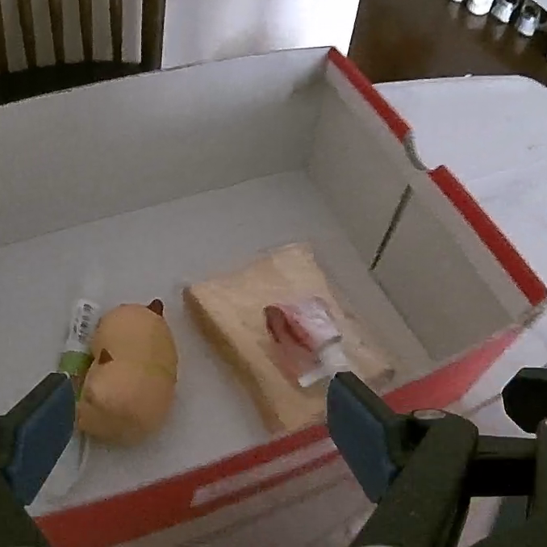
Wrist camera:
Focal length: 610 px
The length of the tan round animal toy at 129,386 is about 7cm.
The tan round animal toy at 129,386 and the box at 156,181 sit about 16cm from each other.
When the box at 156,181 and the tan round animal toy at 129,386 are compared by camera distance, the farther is the box.
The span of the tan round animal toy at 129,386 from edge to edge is 4cm.
